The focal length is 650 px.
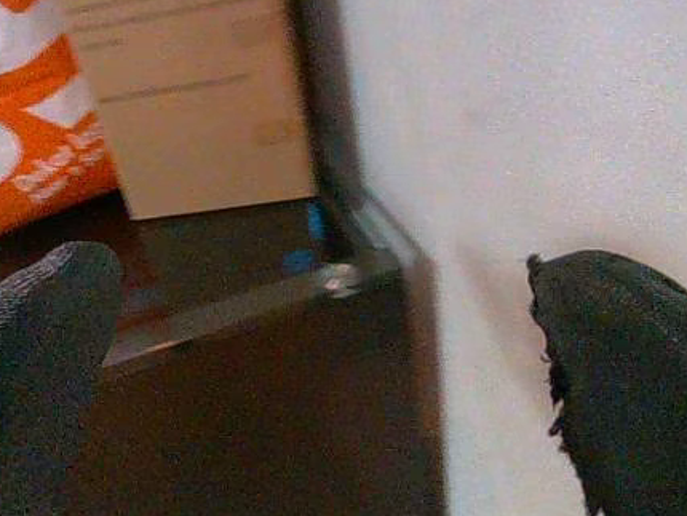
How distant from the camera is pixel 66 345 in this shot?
3.08 inches

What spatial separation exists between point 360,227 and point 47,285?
0.459m

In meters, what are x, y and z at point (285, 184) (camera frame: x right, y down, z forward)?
(-0.053, -0.065, 0.559)

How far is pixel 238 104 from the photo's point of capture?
1.671 feet

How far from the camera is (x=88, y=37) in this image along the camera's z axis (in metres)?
0.471

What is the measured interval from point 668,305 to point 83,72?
50.0 cm

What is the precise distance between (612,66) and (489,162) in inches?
4.76

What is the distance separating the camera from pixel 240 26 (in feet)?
1.544

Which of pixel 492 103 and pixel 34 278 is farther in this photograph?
pixel 492 103

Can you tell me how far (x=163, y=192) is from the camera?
560mm

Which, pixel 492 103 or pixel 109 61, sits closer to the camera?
pixel 492 103

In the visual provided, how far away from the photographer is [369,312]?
48.9 centimetres

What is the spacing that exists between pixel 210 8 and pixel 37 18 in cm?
15.3

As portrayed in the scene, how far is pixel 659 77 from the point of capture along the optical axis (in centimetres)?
22.7

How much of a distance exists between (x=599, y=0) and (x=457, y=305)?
28.3 centimetres

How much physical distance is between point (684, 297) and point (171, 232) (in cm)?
51.2

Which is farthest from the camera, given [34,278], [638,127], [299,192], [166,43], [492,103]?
[299,192]

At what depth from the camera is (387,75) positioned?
0.462 meters

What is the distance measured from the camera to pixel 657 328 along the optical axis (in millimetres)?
80

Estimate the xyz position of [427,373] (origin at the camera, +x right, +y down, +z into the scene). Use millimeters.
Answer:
(69, 97, 569)

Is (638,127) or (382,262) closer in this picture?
(638,127)

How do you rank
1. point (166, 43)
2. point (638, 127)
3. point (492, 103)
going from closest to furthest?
1. point (638, 127)
2. point (492, 103)
3. point (166, 43)

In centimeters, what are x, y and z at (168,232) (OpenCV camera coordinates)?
(-15.7, -2.3, 55.9)
